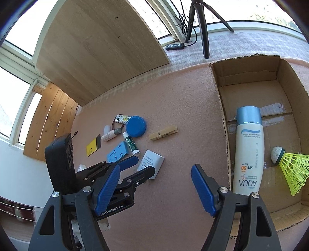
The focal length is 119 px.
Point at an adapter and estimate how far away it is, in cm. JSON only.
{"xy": [151, 161], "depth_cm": 21.4}
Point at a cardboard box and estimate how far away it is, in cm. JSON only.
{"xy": [251, 93], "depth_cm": 16.0}
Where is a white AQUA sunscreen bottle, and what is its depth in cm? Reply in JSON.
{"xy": [248, 152], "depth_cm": 12.1}
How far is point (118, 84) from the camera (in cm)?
42.1
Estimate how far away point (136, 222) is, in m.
0.206
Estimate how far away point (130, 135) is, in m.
0.273
